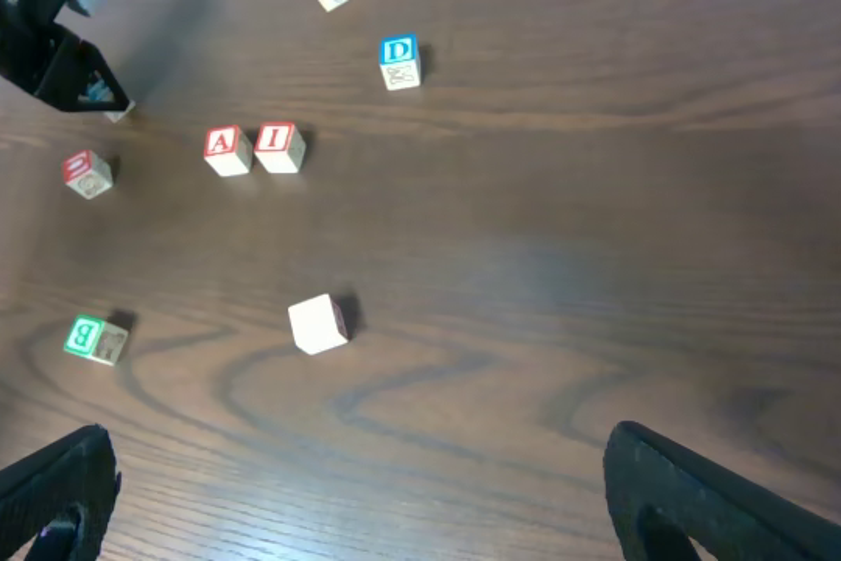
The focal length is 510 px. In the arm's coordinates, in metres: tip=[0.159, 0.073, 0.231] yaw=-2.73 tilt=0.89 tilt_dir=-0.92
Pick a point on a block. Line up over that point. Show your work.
Block: at (316, 317)
Where the gripper would land: (466, 493)
Offset right in the image ≈ -0.089 m
Offset up in the image ≈ 0.112 m
Image right, in the arm's axes = (cos(yaw), sin(yaw)) = (cos(-2.73), sin(-2.73)) = (-0.916, -0.400)
Image up, in the arm's axes = (-sin(yaw), cos(yaw)) = (0.400, -0.916)
Move = offset right · image right + offset up · image up = -0.089 · (-0.916, -0.400) + 0.112 · (0.400, -0.916) = (0.126, -0.067) m
New position = tip + move = (0.159, 0.073) + (0.126, -0.067) = (0.285, 0.006) m
Length of the move = √(0.126² + (-0.067)²) = 0.143 m
Lined up before moving (within 0.02 m)? 0.143 ≥ 0.02, so no
